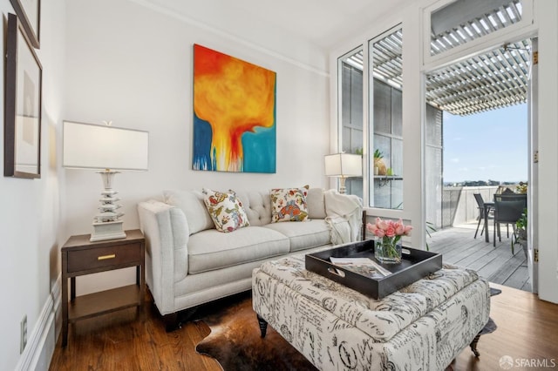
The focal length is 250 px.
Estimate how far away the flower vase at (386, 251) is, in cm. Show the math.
Endpoints: (374, 250), (401, 250)
Physical size ≈ 15.3 cm
Size in pixels = 401 − 374 = 27 px
Depth = focal length × physical size / size in pixels = 250 × 15.3 / 27 = 141.7 cm
